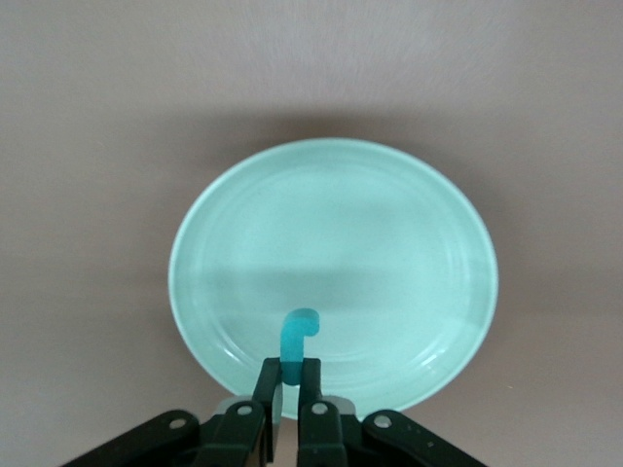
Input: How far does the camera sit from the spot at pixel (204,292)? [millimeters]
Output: Maybe 238 mm.
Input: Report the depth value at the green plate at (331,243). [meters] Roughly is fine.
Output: Somewhere near 0.23 m.
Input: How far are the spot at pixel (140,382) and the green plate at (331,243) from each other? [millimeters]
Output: It comes to 190 mm.
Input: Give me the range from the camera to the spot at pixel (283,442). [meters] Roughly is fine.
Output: Depth: 0.31 m.
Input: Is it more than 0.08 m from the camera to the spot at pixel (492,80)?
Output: yes
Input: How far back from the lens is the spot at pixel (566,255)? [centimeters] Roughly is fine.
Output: Maybe 24 cm.
